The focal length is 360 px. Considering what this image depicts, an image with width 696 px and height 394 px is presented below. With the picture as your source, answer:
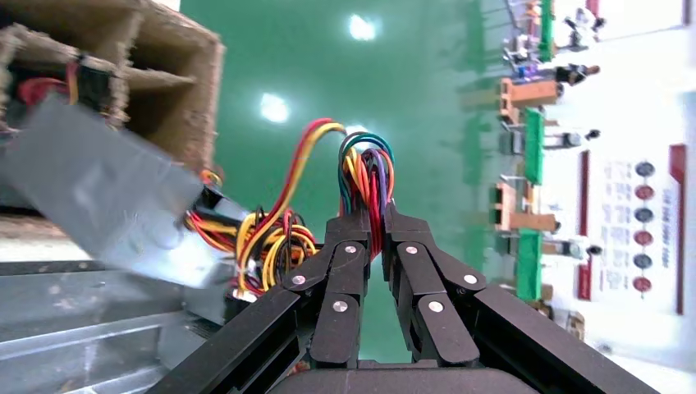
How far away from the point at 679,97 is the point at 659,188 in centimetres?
133.8

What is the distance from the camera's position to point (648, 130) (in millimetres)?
5322

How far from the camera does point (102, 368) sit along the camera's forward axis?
0.521 metres

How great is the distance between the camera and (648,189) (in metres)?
5.323

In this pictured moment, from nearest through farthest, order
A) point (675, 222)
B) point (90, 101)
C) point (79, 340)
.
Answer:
point (90, 101), point (79, 340), point (675, 222)

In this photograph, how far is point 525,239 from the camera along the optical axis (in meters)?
5.170

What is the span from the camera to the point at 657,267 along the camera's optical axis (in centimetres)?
528.1

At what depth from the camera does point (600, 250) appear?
5.535 m

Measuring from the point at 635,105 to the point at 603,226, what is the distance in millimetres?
1911

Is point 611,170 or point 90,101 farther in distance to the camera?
point 611,170

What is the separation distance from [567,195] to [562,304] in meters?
1.772

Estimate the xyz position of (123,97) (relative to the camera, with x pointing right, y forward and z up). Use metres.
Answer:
(-0.246, 0.385, 0.113)

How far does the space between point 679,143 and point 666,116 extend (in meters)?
0.436

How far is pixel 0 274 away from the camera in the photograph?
1.423 feet

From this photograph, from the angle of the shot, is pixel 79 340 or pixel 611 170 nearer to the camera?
pixel 79 340

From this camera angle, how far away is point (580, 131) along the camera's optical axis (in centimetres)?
571.8

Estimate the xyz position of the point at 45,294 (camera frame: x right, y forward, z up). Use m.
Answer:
(-0.402, 0.468, -0.123)

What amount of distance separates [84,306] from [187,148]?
0.275 metres

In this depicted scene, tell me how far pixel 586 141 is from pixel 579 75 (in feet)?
3.429

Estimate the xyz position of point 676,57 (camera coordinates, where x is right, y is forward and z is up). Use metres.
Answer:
(4.750, 5.168, 2.081)

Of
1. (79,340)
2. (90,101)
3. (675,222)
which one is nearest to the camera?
(90,101)

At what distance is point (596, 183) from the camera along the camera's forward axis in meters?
5.652
